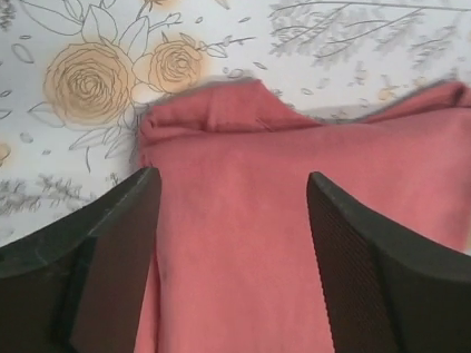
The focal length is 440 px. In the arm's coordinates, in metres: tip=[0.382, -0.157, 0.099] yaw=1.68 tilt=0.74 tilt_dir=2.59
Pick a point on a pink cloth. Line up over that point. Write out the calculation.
Pink cloth: at (234, 315)
Going straight down, the gripper lands at: (161, 126)
Gap right in the picture ≈ 0.034 m
Gap up in the picture ≈ -0.116 m
Picture right, in the arm's axes = (cos(yaw), sin(yaw)) = (cos(1.68), sin(1.68)) = (-0.109, 0.994)
Picture up, in the arm's axes = (-sin(yaw), cos(yaw)) = (-0.994, -0.109)
Move = gap right * picture right + gap up * picture up = 0.034 * (-0.109, 0.994) + (-0.116) * (-0.994, -0.109) = (0.112, 0.046) m
New position = tip + move = (0.382, -0.157) + (0.112, 0.046) = (0.494, -0.111) m
Distance to move = sqrt(0.112^2 + 0.046^2) = 0.121 m
Lined up before the move (within 0.02 m)? 0.121 >= 0.02, so no
